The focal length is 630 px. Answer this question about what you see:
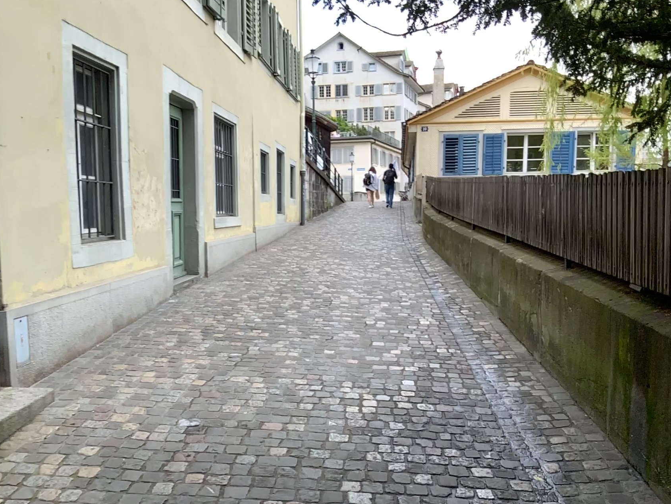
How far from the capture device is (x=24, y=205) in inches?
155

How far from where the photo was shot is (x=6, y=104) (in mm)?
3732

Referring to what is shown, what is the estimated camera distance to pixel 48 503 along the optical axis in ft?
8.46

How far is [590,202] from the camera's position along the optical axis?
377 cm

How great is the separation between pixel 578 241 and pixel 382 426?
1.75m

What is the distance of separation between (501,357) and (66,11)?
4.05m

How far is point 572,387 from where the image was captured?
391 cm

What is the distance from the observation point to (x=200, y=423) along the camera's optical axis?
345 cm

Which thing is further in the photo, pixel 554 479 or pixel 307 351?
pixel 307 351

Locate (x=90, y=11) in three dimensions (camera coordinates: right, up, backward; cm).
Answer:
(-192, 187, -502)

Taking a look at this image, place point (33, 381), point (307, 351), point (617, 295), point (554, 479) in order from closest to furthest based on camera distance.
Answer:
point (554, 479)
point (617, 295)
point (33, 381)
point (307, 351)

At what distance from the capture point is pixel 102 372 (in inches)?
166

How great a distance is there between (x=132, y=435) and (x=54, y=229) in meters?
1.74

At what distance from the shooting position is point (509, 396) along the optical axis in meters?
3.98

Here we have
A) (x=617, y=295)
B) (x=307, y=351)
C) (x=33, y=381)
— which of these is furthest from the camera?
(x=307, y=351)

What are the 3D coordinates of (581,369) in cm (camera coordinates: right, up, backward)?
(144, -69, -369)

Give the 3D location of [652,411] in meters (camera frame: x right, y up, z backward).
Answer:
(1.40, -0.70, -2.76)

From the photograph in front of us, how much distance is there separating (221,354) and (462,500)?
8.14ft

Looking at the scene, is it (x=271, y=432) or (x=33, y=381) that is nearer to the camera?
(x=271, y=432)

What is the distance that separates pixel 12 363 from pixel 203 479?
1655 mm

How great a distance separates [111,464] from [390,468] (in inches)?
51.6

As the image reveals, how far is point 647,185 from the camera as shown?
9.86ft
